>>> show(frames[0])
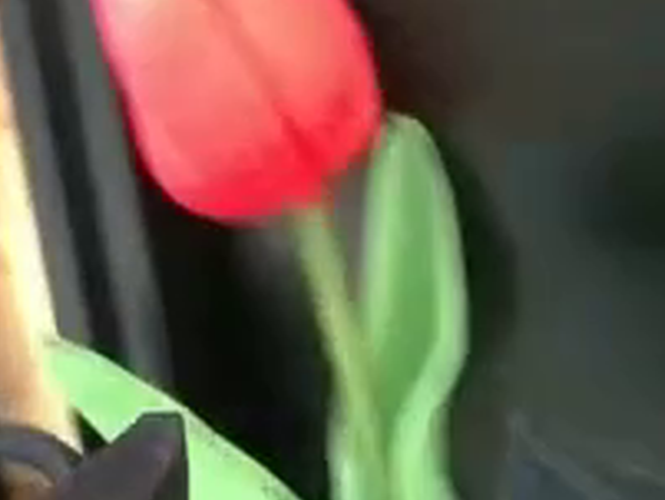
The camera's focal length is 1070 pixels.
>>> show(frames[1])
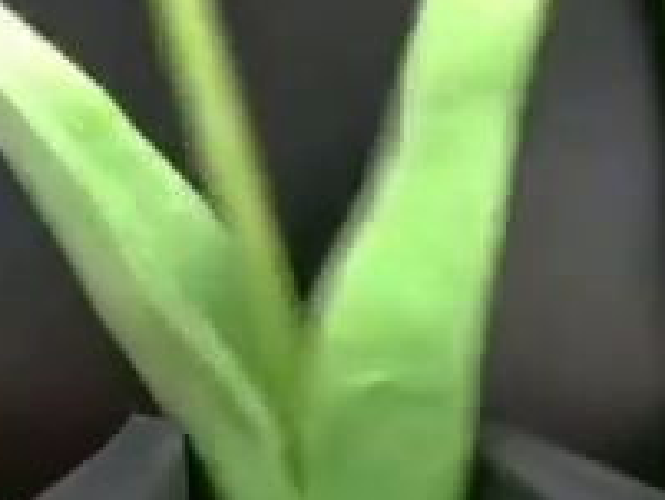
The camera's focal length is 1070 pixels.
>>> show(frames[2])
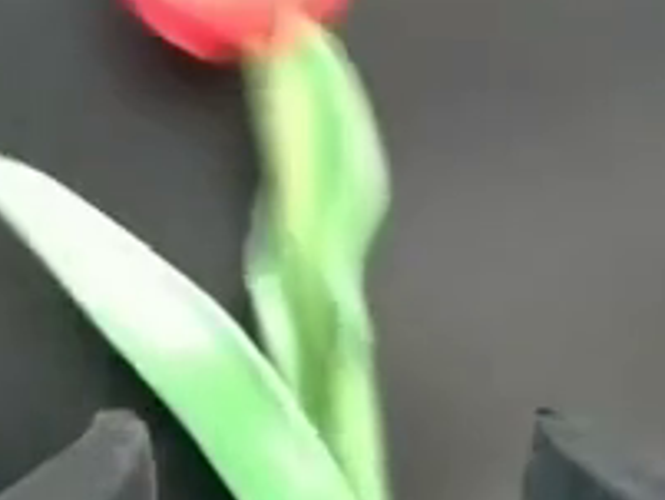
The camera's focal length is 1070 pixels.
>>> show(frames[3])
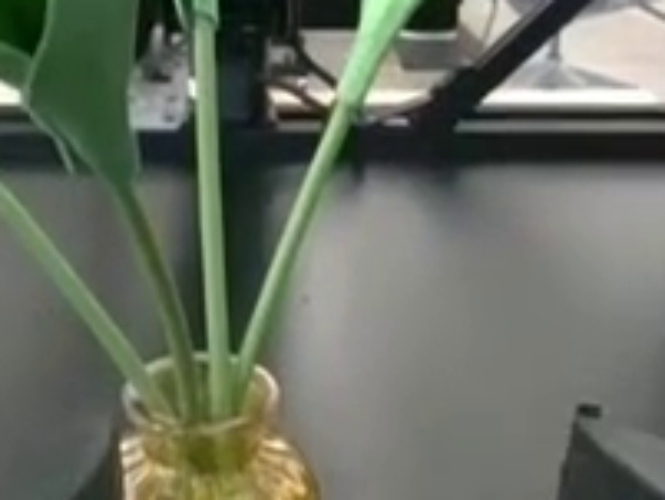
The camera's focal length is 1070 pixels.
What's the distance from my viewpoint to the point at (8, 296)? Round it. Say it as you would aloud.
twenty-one inches

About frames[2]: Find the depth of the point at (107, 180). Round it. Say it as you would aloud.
seven inches

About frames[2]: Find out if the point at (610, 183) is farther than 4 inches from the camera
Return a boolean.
true

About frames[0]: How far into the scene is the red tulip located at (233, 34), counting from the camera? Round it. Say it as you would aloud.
five inches

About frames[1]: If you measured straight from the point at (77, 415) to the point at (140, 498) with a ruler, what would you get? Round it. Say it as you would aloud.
one inch

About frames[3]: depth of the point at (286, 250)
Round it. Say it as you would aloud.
ten inches

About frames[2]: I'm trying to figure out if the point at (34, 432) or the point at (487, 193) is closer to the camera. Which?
the point at (34, 432)

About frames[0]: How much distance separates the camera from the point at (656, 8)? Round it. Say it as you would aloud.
six inches

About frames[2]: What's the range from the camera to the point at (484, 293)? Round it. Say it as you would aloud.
eight inches

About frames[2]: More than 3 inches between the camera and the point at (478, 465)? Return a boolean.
true

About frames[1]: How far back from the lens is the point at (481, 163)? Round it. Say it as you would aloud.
four inches

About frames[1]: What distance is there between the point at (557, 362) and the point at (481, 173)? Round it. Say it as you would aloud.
one inch

